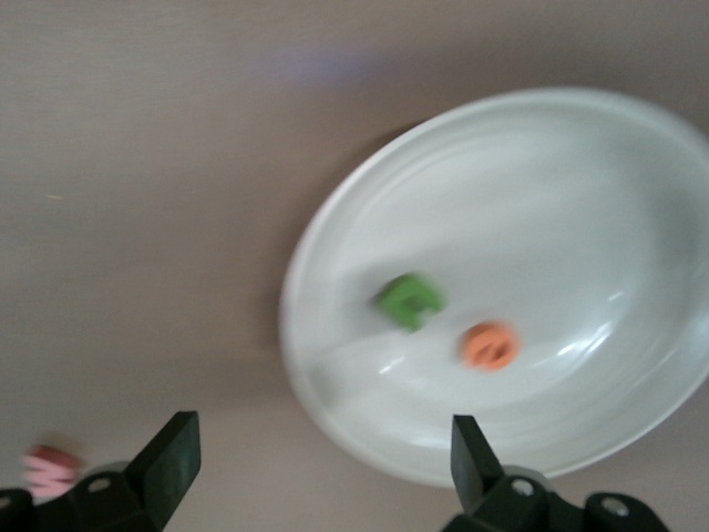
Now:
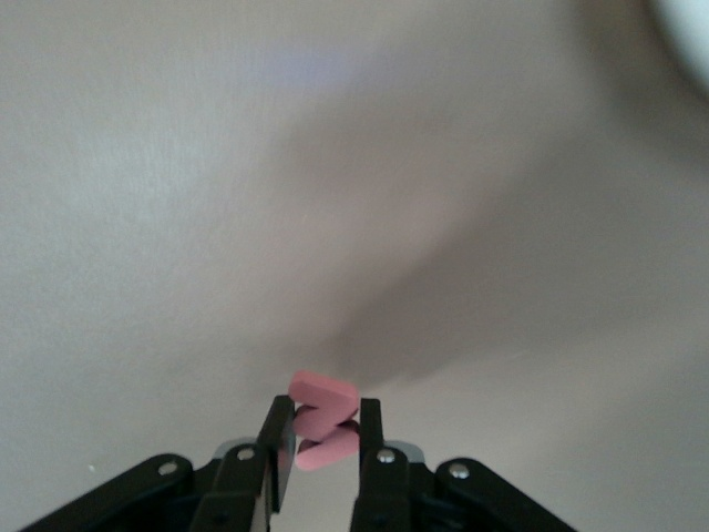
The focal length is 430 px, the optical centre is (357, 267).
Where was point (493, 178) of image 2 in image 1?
[196, 390]
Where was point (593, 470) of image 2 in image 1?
out of view
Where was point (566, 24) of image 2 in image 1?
[265, 324]
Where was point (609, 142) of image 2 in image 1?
[283, 397]
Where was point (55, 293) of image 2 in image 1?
out of view
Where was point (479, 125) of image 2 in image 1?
[191, 357]
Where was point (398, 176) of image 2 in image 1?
[126, 367]
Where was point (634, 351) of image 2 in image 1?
[281, 510]
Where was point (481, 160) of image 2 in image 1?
[189, 377]
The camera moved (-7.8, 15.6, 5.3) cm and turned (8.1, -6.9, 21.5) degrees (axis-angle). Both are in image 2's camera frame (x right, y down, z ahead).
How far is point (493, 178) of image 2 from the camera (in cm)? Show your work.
Match in image 1: (196, 390)
Lens distortion: small
With the camera's turn undone = (196, 390) rotated by (-8.1, 6.9, -21.5) degrees = (312, 496)
Parallax in y = 496 - 178 = 318 px
Pixels from centre = 496 - 267 = 229 px
Depth = (focal length · move down - pixels from centre · move ahead) / parallax = (430 · 15.6 - 229 · 5.3) / 318 = (6708 - 1213.7) / 318 = 5494.3 / 318 = 17.3 cm
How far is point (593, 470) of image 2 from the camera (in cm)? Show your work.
Match in image 1: out of view, so can't triangulate
Depth ≈ 21.5 cm
